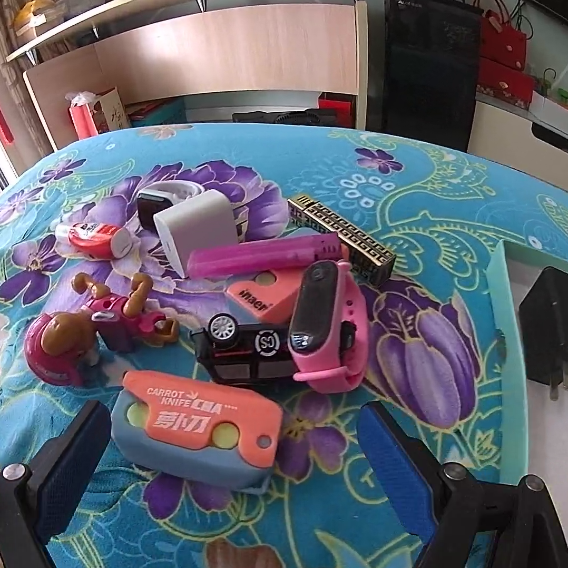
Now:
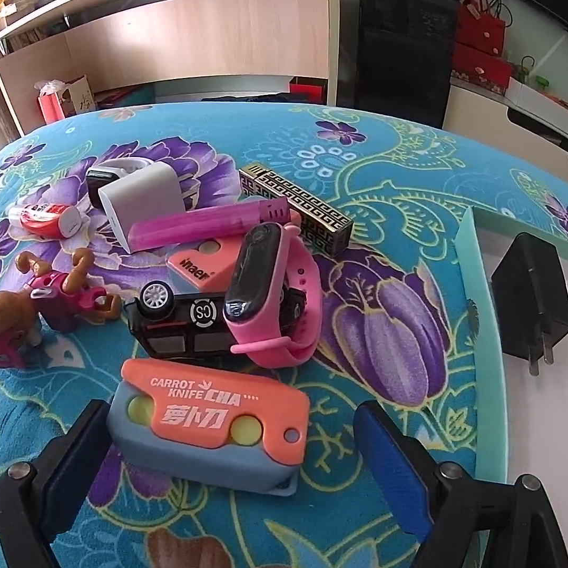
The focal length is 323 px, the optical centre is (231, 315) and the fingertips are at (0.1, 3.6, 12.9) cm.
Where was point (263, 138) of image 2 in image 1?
[306, 165]
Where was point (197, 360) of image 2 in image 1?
[257, 385]
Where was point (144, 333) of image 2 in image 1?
[211, 360]
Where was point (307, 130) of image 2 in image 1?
[348, 158]
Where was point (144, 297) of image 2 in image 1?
[212, 328]
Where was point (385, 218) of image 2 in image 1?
[423, 249]
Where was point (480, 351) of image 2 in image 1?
[506, 377]
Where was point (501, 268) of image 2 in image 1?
[528, 300]
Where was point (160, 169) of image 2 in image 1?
[215, 198]
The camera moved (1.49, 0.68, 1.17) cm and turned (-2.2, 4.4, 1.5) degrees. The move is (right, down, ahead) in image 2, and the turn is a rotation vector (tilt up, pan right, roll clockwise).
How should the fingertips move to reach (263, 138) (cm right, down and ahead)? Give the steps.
Same point in image 1: (306, 165)
Lens distortion: too large to triangulate
Depth ≈ 24.1 cm
Right of the camera ≈ 2.7 cm
Down from the camera ≈ -14.8 cm
From the fingertips = (right, down, depth) - fingertips = (2.7, -14.8, 24.1) - (0.1, 3.6, 12.9) = (2.6, -18.4, 11.2) cm
Would closing now pinch that exact spot? no
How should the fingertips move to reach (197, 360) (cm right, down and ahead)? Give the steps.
Same point in image 1: (257, 385)
Lens distortion: small
Without the rotation = (257, 385) rotated by (2.2, -4.4, -1.5) degrees = (234, 372)
Disparity in x = 234 - 197 = 37 px
Pixels from centre = 234 - 231 = 3 px
Depth = (focal length * move right - pixels from centre * move ahead) / disparity = (323 * 1.49 - 3 * 1.17) / 37 = (481.27 - 3.51) / 37 = 477.76 / 37 = 12.9 cm
Right of the camera = (x - centre x) * depth / focal length = (197 - 231) * 12.9 / 323 = -1.4 cm
Down from the camera = (y - centre y) * depth / focal length = (360 - 315) * 12.9 / 323 = 1.8 cm
From the fingertips = (right, down, depth) - fingertips = (-1.4, 1.8, 12.9) - (0.1, 3.6, 12.9) = (-1.5, -1.8, 0.0) cm
Would closing now pinch that exact spot? maybe
